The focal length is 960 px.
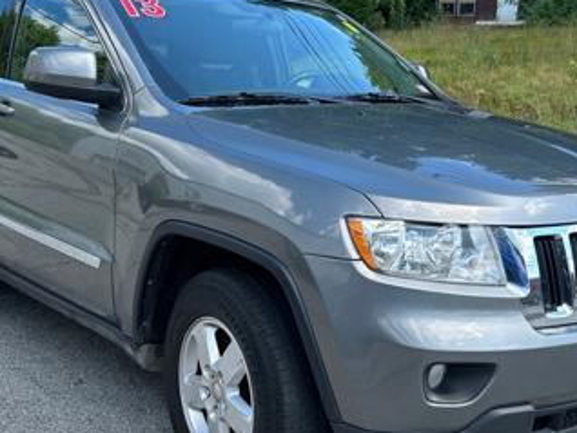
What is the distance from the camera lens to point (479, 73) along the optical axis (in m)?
17.6

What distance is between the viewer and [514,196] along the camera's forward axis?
2.78 metres

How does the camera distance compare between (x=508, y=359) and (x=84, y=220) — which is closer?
(x=508, y=359)

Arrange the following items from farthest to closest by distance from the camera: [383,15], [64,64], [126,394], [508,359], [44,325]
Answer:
[383,15] → [44,325] → [126,394] → [64,64] → [508,359]

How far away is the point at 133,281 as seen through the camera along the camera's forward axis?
3447mm

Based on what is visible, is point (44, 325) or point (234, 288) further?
point (44, 325)

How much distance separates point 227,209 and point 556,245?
1.01 metres

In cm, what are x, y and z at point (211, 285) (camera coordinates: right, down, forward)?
(-25, 22, 310)

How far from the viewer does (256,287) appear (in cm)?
302

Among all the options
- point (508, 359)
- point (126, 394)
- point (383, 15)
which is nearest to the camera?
point (508, 359)

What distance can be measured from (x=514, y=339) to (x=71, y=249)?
1.90 meters

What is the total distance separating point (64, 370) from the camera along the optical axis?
445 cm

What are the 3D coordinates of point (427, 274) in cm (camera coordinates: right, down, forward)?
(39, 16, 268)

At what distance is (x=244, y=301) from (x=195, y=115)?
79cm

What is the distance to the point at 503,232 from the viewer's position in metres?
2.73

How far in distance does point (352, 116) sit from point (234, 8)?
3.18 ft

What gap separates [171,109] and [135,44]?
417mm

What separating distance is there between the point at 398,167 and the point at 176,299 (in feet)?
3.14

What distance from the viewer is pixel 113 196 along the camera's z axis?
11.6ft

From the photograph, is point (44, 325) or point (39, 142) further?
point (44, 325)

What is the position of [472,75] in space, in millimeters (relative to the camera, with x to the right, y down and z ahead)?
(3326, -2552, 17393)

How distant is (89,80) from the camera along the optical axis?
348 cm

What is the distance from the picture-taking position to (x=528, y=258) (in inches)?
108
